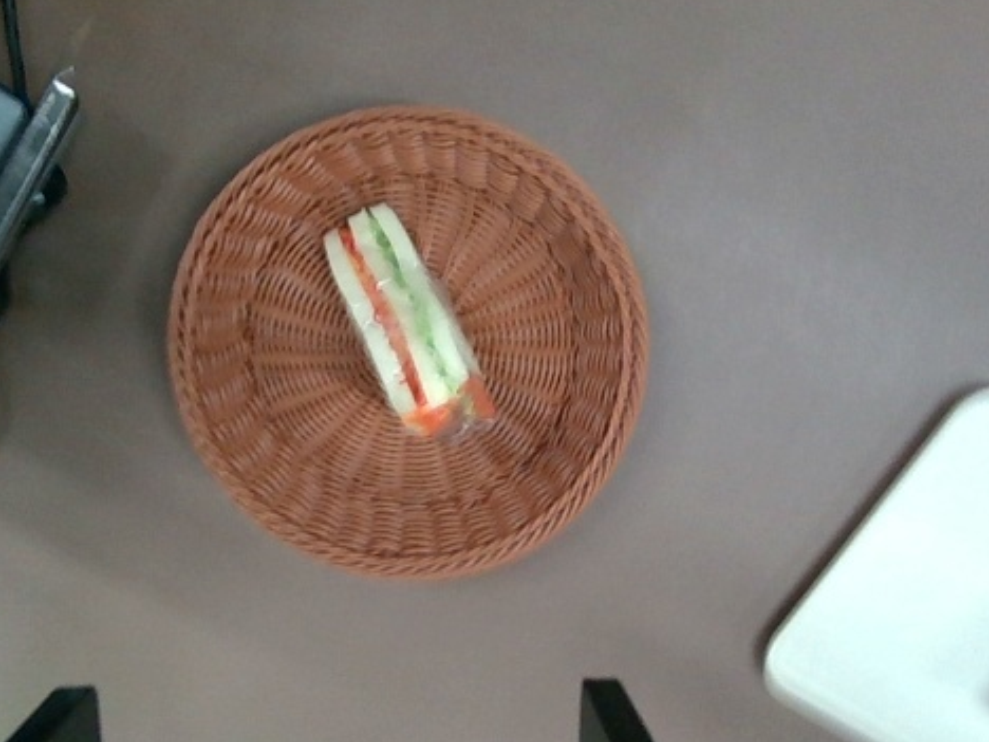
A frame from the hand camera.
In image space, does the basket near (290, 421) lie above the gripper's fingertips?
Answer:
yes
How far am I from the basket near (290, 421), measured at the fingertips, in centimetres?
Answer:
41.3 cm
